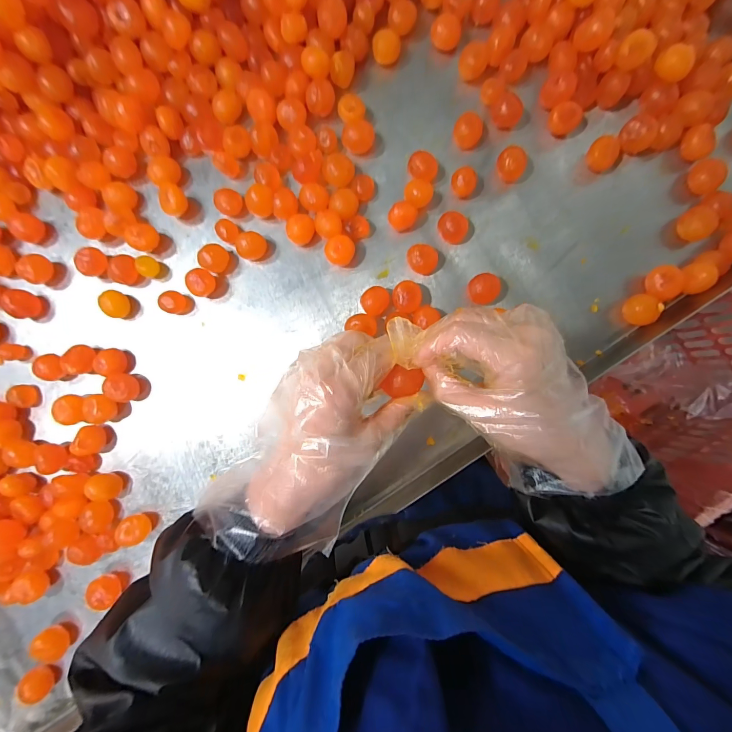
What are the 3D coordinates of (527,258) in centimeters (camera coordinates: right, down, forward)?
(17.5, -11.6, 37.2)

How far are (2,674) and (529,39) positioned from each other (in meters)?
0.89

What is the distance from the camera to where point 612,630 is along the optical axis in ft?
0.60

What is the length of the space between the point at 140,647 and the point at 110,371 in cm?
27.0

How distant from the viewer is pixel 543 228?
1.223 ft

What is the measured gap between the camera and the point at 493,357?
0.18 m

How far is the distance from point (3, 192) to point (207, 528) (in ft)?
1.48

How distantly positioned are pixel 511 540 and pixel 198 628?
8.59 inches

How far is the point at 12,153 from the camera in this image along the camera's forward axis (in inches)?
14.73

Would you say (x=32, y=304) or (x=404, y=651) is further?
(x=32, y=304)

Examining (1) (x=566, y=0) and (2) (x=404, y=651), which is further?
(1) (x=566, y=0)

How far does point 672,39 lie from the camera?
0.35 metres

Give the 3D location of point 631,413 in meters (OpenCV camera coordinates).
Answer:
(0.528, 0.094, 0.682)

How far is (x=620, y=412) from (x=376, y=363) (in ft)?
2.30

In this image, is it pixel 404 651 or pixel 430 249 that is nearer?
pixel 404 651

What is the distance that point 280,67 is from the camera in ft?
1.21

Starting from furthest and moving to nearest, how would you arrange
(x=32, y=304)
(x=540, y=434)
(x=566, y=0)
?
(x=32, y=304) → (x=566, y=0) → (x=540, y=434)

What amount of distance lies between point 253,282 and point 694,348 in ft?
2.51

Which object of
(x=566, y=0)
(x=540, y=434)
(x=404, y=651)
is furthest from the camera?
(x=566, y=0)

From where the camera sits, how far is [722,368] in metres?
0.58

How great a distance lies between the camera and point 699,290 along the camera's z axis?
347 millimetres

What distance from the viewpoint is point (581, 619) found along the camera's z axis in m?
0.19

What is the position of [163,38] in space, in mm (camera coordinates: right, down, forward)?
(-208, -336, 353)
